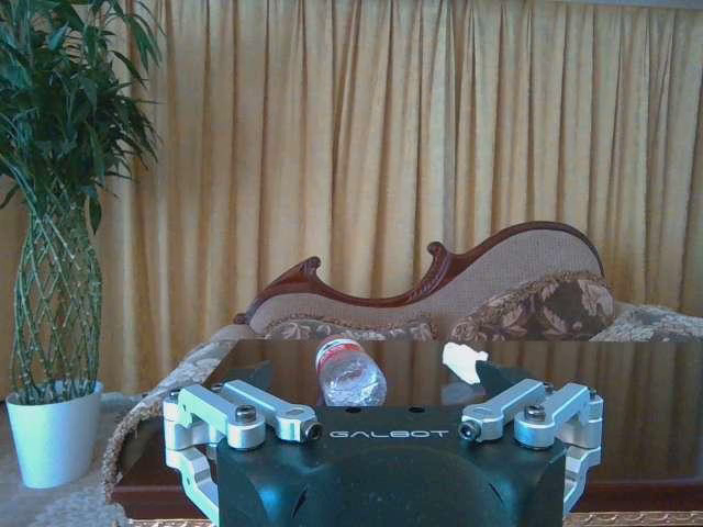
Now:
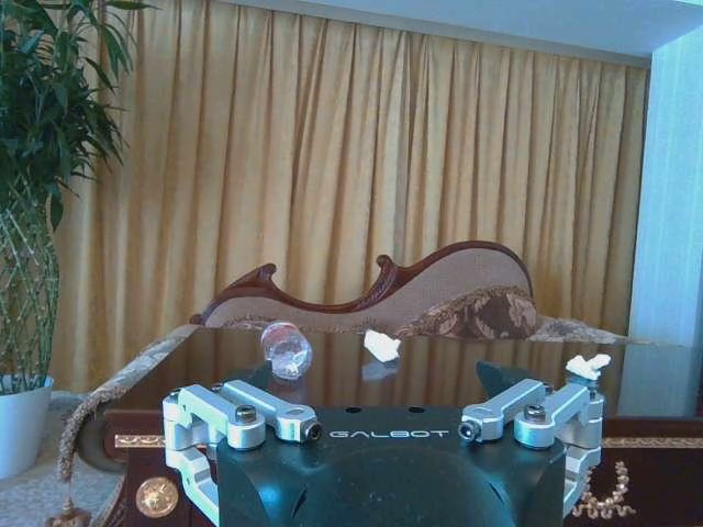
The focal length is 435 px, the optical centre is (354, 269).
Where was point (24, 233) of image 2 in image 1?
[65, 237]
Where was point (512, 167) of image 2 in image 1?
[572, 137]
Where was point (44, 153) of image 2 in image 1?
[78, 153]
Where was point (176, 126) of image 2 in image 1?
[210, 118]
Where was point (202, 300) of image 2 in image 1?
[246, 298]
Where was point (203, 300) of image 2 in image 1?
[247, 298]
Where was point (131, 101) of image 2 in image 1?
[163, 94]
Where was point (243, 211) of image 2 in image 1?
[282, 202]
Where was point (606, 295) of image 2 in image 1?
[686, 275]
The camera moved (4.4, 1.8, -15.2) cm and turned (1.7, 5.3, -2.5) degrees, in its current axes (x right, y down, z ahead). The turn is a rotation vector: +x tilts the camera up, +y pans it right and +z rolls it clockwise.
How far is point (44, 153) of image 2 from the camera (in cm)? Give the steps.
Same point in image 1: (78, 153)
Lens distortion: small
With the camera's turn undone = (78, 153) rotated by (-1.7, -5.3, 2.5) degrees = (26, 146)
Shift in x = 26 - 44 = -18 px
Pixels from centre = 26 - 354 = -328 px
Depth = (focal length · move right - pixels from centre · move ahead) / shift = (435 · 4.4 - (-328) · (-15.2)) / (-18) = (1914 - 4985.6) / (-18) = -3071.6 / (-18) = 170.6 cm
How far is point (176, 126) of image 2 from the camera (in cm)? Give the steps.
Same point in image 1: (210, 118)
Lens distortion: small
With the camera's turn undone = (210, 118) rotated by (-1.7, -5.3, 2.5) degrees = (172, 120)
Shift in y = 120 - 126 = -6 px, too small to triangulate
Depth ≈ 246.4 cm
